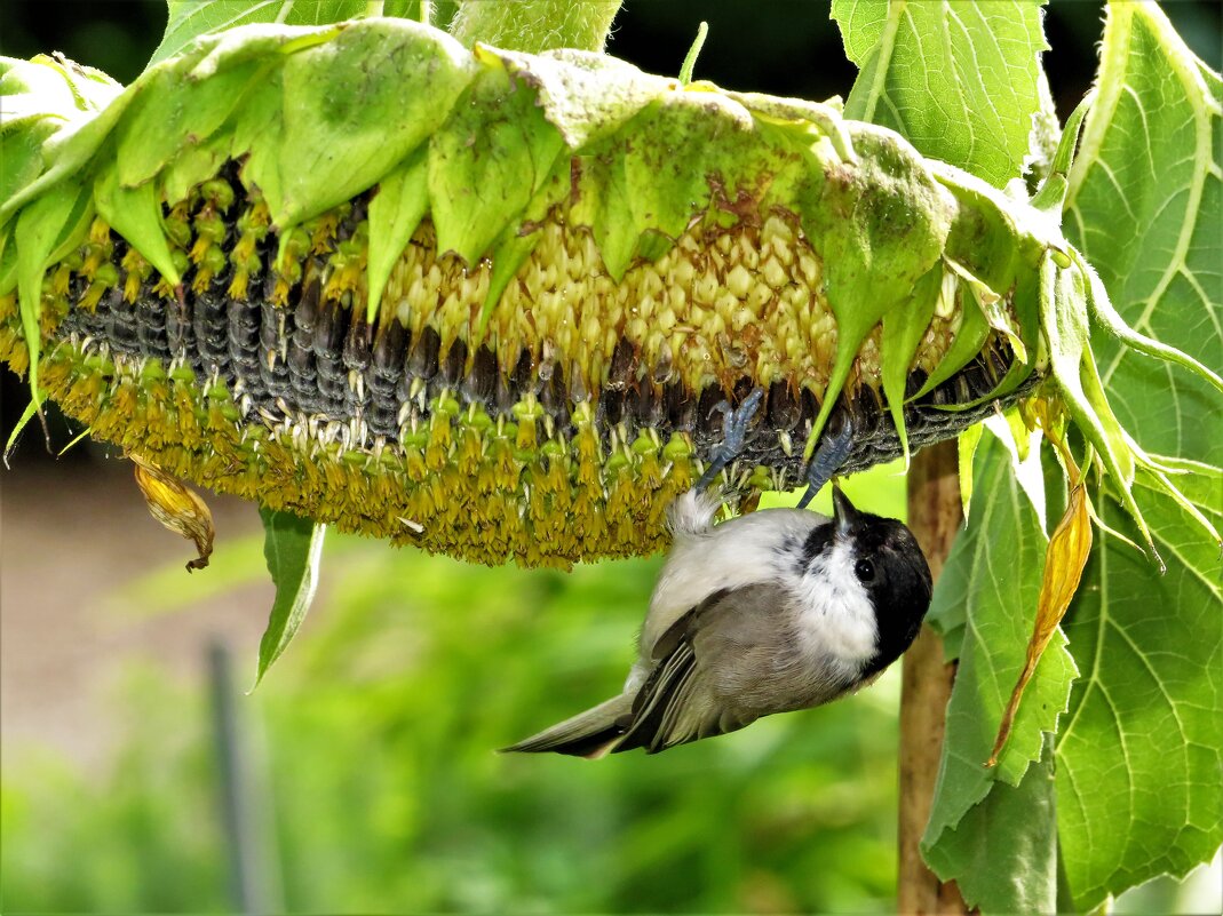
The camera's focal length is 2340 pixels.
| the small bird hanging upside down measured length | 0.132 metres. |
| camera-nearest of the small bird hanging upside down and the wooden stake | The wooden stake. |
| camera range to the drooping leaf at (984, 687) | 0.554 metres. |
